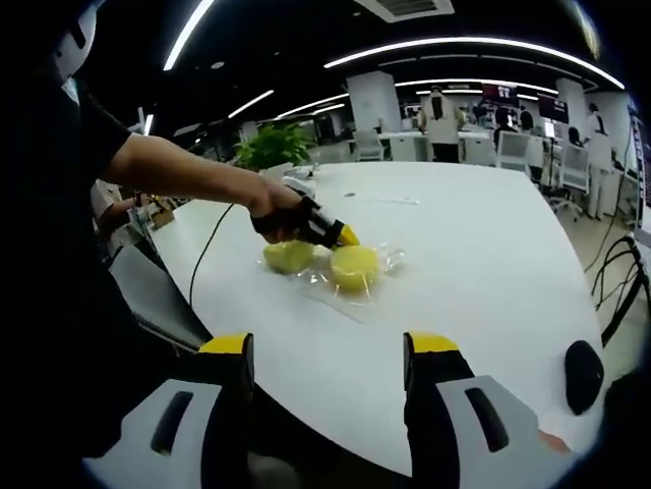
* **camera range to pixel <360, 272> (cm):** 31.6
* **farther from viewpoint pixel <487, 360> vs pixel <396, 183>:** pixel <396, 183>
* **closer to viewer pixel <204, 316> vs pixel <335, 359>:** pixel <335, 359>
